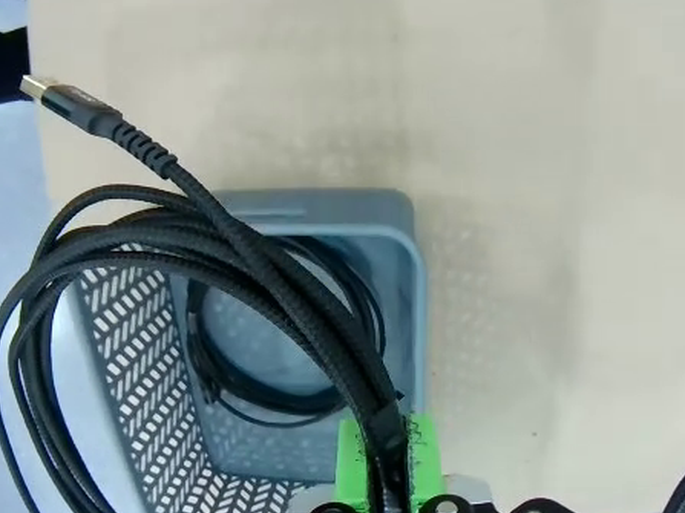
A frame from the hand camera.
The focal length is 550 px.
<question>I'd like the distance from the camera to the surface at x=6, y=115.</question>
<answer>The camera is separated from the surface at x=6, y=115 by 129.9cm.</answer>
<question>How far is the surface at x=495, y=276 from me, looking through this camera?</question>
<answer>The camera's distance to the surface at x=495, y=276 comes out to 41.2cm.</answer>
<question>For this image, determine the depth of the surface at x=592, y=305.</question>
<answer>The distance between the lens and the surface at x=592, y=305 is 40.9cm.</answer>
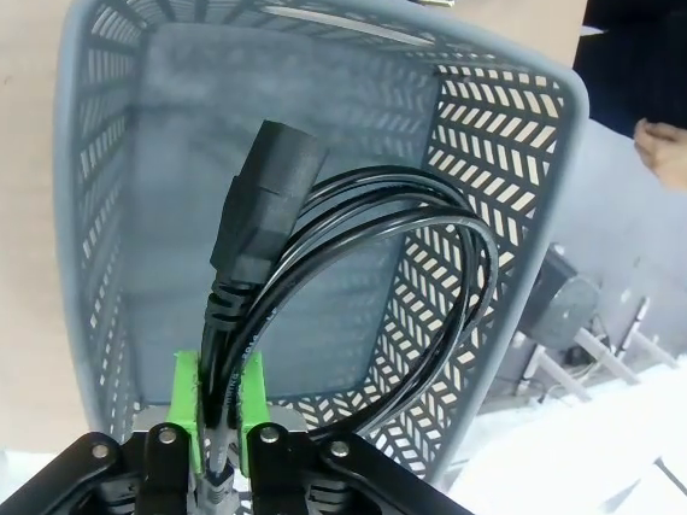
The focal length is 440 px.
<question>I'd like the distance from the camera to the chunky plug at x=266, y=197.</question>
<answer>The camera is separated from the chunky plug at x=266, y=197 by 10.5cm.</answer>
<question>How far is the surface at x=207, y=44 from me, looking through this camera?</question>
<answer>The camera's distance to the surface at x=207, y=44 comes out to 23.7cm.</answer>
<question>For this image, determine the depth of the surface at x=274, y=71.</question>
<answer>The distance between the lens and the surface at x=274, y=71 is 25.0cm.</answer>
